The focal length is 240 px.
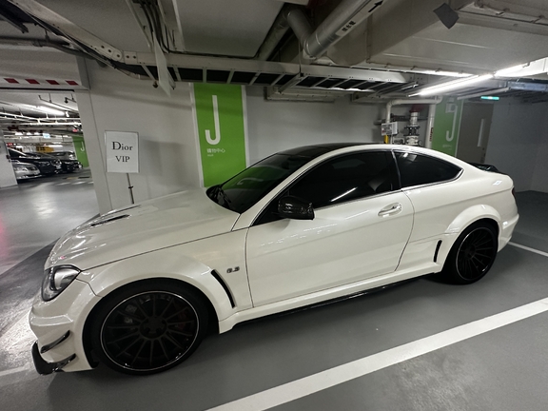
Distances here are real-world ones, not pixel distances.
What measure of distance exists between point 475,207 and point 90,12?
3951mm

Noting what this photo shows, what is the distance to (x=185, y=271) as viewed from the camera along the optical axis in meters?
1.50

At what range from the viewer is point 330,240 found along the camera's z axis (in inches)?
68.4

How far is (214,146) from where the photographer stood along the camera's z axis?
4.00 meters

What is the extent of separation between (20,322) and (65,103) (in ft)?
19.9

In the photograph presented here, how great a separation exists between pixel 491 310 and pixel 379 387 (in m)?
1.35

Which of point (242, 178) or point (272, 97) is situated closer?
point (242, 178)

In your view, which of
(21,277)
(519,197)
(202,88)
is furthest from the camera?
(519,197)

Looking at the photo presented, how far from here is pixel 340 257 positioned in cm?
180

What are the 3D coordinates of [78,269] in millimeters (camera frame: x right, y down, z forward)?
(-1116, 368, 1427)

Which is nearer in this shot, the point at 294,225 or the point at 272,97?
the point at 294,225

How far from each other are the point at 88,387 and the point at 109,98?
3.86 metres

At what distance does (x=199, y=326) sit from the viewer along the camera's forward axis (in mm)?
1625

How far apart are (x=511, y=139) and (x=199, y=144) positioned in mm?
7604

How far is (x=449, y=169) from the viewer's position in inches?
86.7

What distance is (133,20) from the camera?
90.4 inches

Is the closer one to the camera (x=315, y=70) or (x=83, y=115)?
(x=315, y=70)

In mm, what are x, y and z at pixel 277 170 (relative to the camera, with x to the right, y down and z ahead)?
(32, -292, 2045)

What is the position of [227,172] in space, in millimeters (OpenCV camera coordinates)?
(-775, -556, 4145)

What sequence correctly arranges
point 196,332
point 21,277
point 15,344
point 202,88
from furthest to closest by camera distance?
point 202,88 > point 21,277 > point 15,344 > point 196,332

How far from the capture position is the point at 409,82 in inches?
143

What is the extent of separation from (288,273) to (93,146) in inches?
154

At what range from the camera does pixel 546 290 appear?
2214mm
